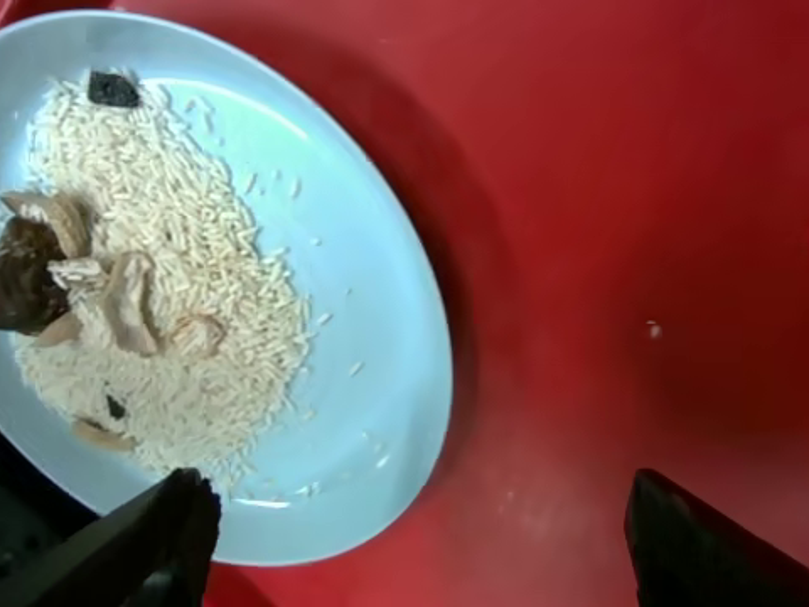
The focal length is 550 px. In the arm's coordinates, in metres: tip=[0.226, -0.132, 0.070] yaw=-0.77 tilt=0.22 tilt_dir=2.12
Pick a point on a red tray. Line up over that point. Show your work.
Red tray: at (624, 145)
Going straight down, the gripper lands at: (470, 321)
Offset right in the picture ≈ 0.037 m
Offset up in the picture ≈ 0.052 m
Picture right, in the arm's axes = (cos(yaw), sin(yaw)) = (cos(-0.77), sin(-0.77)) = (0.718, -0.696)
Picture up, in the arm's axes = (-sin(yaw), cos(yaw)) = (0.696, 0.718)
Move = offset right · picture right + offset up · picture up = 0.037 · (0.718, -0.696) + 0.052 · (0.696, 0.718) = (0.063, 0.012) m
Goal = tip + move = (0.226, -0.132) + (0.063, 0.012) = (0.289, -0.120) m
Length of the move = √(0.063² + 0.012²) = 0.064 m
Lined up before moving (within 0.02 m)? 0.064 ≥ 0.02, so no
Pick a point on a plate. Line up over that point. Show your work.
Plate: at (361, 449)
Going straight down, the gripper lands at: (470, 321)
Offset right in the picture ≈ -0.035 m
Offset up in the picture ≈ -0.052 m
Picture right, in the arm's axes = (cos(yaw), sin(yaw)) = (cos(-0.77), sin(-0.77)) = (0.718, -0.696)
Picture up, in the arm's axes = (-sin(yaw), cos(yaw)) = (0.696, 0.718)
Move = offset right · picture right + offset up · picture up = -0.035 · (0.718, -0.696) + (-0.052) · (0.696, 0.718) = (-0.061, -0.013) m
Goal = tip + move = (0.226, -0.132) + (-0.061, -0.013) = (0.165, -0.145) m
Length of the move = √((-0.061)² + (-0.013)²) = 0.062 m
Lined up before moving (within 0.02 m)? 0.062 ≥ 0.02, so no
